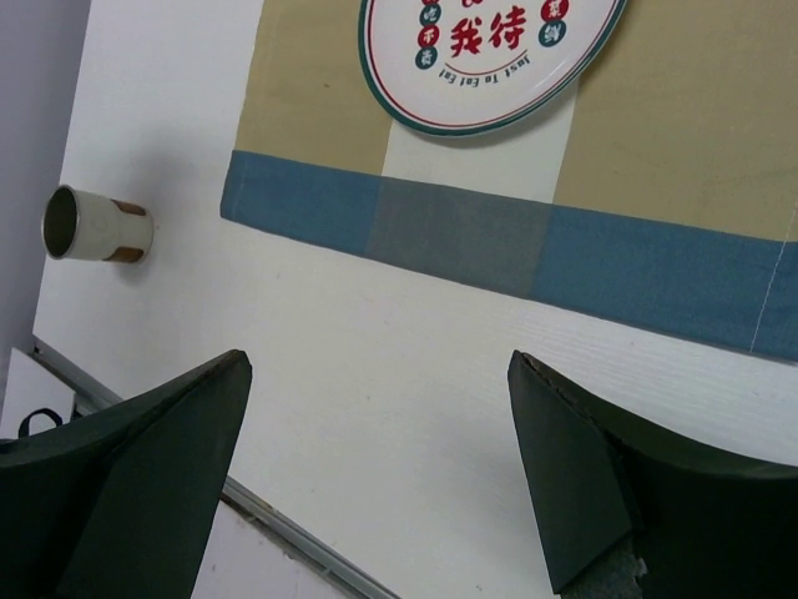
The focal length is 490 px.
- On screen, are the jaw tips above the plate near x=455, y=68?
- no
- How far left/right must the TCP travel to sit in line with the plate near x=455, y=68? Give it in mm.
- right 46 millimeters
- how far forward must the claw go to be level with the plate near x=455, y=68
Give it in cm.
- 28.2 centimeters
